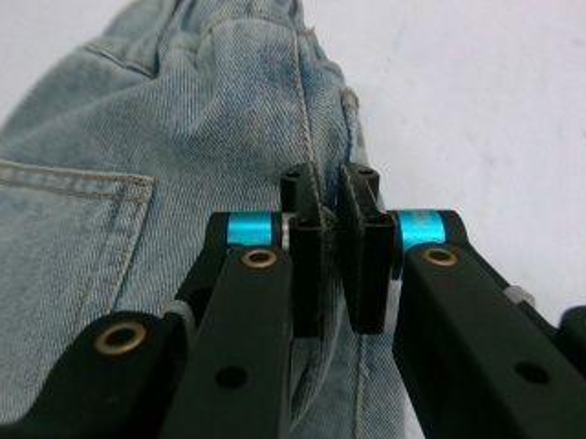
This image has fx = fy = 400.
Question: Compare the spot at (383, 220) with the spot at (568, 266): which one is closer to the camera?
Answer: the spot at (383, 220)

Question: Compare the spot at (167, 161) with the spot at (433, 319): which one is closer to the camera?
Answer: the spot at (433, 319)

Question: Compare the spot at (81, 88) with the spot at (173, 260): which one is closer to the camera?
Answer: the spot at (173, 260)

Question: Find the distance between the spot at (81, 88) and the spot at (173, 260).
Answer: 0.105 meters

Question: What is the depth value of the spot at (401, 185)?
Answer: 0.185 meters

Question: Straight-line distance, the spot at (401, 185) to the spot at (433, 319)?
Answer: 0.127 meters

Question: What is the distance between the spot at (167, 161) and the spot at (568, 266), measured point to point?
Answer: 0.168 meters

